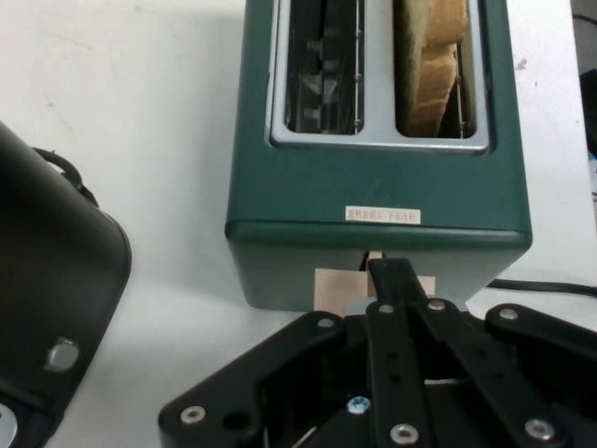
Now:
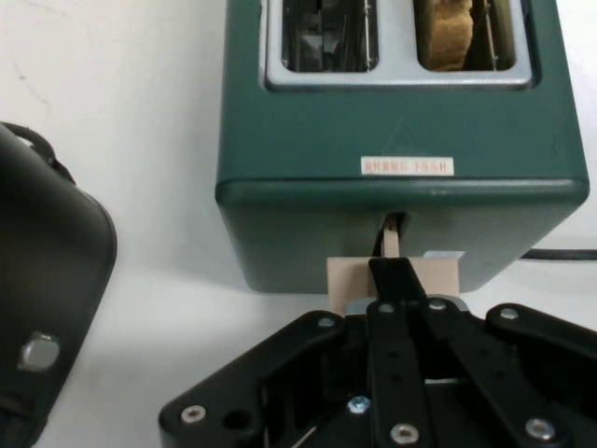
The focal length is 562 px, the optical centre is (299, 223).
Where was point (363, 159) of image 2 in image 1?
[347, 207]
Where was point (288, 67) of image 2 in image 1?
[289, 126]
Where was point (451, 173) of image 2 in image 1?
[418, 222]
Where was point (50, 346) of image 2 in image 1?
[71, 350]
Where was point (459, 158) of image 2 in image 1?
[425, 210]
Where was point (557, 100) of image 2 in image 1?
[508, 164]
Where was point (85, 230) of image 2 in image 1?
[106, 248]
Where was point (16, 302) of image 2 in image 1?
[47, 311]
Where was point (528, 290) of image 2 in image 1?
hidden
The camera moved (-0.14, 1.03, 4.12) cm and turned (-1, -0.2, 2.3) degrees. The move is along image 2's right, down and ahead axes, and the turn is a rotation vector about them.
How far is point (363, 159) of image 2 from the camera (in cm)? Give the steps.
Same point in image 1: (347, 207)
Lens distortion: small
Without the rotation = (347, 207) rotated by (1, 0.2, -2.3) degrees = (348, 195)
Disparity in y = 195 − 159 = 36 px
Pixels from centre = 195 − 223 = -28 px
Depth = (focal length × move down − pixels from centre × move ahead) / disparity = (562 × 1.03 − (-28) × 4.12) / 36 = (578.86 − (-115.36)) / 36 = 694.22 / 36 = 19.3 cm
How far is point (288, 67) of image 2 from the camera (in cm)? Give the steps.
Same point in image 1: (289, 126)
Lens distortion: small
Without the rotation = (289, 126) rotated by (1, 0.2, -2.3) degrees = (287, 116)
Disparity in y = 116 − 67 = 49 px
Pixels from centre = 116 − 223 = -107 px
Depth = (focal length × move down − pixels from centre × move ahead) / disparity = (562 × 1.03 − (-107) × 4.12) / 49 = (578.86 − (-440.84)) / 49 = 1019.7 / 49 = 20.8 cm
